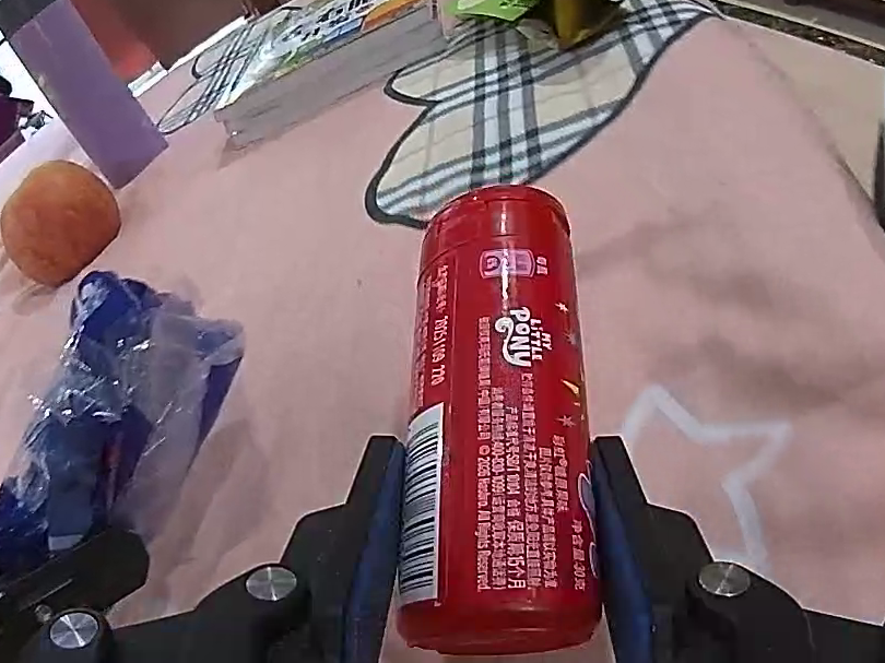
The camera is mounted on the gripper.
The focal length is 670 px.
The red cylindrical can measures 0.03 m across.
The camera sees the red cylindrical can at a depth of 0.09 m.
